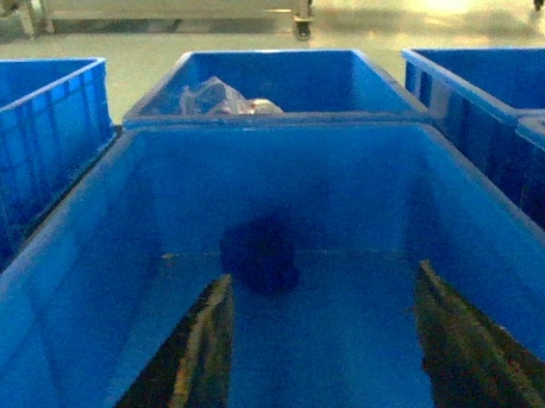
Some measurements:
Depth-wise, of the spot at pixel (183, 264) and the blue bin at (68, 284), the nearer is the blue bin at (68, 284).
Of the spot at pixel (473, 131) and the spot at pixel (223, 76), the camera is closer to the spot at pixel (473, 131).
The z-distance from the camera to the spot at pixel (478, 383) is 7.7 centimetres.
